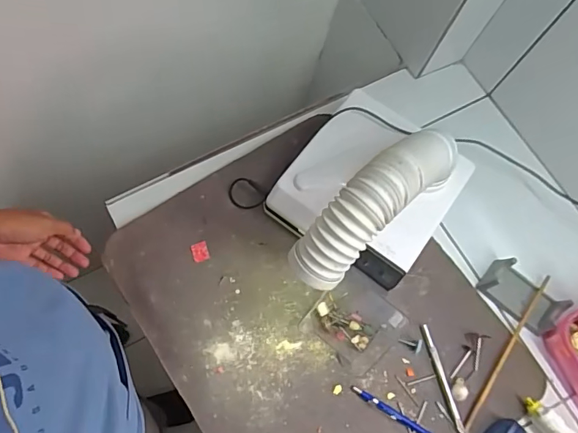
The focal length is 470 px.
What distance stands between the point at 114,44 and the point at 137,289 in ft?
1.433

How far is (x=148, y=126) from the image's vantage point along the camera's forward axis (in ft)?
3.066

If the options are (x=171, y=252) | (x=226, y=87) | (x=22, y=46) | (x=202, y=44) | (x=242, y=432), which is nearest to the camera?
(x=242, y=432)

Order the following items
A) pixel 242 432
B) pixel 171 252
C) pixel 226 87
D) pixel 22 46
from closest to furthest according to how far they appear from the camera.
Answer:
pixel 242 432, pixel 171 252, pixel 22 46, pixel 226 87

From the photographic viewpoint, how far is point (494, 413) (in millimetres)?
591

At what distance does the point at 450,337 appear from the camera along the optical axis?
624 mm

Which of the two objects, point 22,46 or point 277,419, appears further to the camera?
point 22,46

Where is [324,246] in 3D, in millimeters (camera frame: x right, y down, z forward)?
(34, 31, 488)

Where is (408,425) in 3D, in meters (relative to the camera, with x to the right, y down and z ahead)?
(0.140, 0.252, 0.575)

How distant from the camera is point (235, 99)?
3.077ft

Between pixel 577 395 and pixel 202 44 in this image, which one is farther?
pixel 202 44

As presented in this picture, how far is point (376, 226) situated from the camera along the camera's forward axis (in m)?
0.483

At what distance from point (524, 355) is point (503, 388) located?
0.176ft

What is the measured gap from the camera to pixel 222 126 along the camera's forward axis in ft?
3.218

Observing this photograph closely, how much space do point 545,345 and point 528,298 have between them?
0.198ft

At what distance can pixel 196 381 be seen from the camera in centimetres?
56.6

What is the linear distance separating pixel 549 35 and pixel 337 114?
282 mm

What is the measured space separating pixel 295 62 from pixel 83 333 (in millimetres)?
649

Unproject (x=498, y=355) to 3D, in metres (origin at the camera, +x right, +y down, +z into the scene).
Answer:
(0.259, 0.175, 0.614)

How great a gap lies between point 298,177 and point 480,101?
0.347 metres

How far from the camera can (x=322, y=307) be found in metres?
0.595

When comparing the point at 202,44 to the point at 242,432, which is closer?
the point at 242,432

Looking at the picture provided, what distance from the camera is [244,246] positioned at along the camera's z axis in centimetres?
63.2
